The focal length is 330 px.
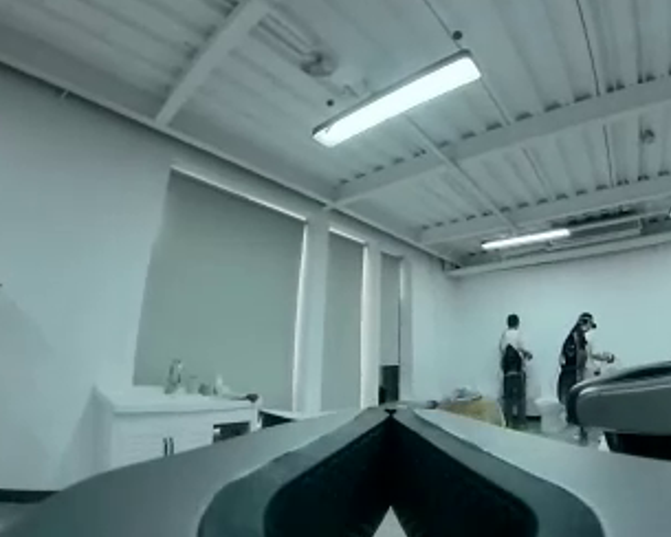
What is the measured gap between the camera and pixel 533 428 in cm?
390.1

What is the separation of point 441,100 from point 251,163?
1.699 metres

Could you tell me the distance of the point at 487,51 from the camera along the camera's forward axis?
5.337ft

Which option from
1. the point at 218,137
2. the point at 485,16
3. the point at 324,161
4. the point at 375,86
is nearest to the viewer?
the point at 485,16

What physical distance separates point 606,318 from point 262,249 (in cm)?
452.3

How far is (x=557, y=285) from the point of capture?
414.1cm

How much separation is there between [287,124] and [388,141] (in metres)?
0.870

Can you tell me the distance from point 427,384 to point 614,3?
458.1cm

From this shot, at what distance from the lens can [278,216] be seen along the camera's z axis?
3.400 metres

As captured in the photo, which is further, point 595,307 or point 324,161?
point 595,307

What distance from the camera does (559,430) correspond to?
3.668 meters

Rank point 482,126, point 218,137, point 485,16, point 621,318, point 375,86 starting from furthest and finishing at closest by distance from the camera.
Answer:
point 621,318 → point 218,137 → point 482,126 → point 375,86 → point 485,16

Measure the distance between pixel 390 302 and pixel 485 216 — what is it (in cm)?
172.2

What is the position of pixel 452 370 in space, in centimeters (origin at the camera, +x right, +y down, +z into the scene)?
(181.6, 166.6, 496.7)

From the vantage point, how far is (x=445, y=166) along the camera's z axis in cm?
265.1

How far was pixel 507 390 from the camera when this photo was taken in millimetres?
4185

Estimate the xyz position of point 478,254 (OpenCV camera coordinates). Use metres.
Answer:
(2.175, -0.202, 4.733)

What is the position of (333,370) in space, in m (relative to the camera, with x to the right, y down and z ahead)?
(-0.040, 1.147, 3.670)

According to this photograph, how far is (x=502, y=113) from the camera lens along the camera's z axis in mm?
2114

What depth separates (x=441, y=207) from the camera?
3.919 meters

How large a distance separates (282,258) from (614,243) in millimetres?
4327

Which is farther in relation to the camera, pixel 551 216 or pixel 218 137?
pixel 551 216

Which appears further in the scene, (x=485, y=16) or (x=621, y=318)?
(x=621, y=318)
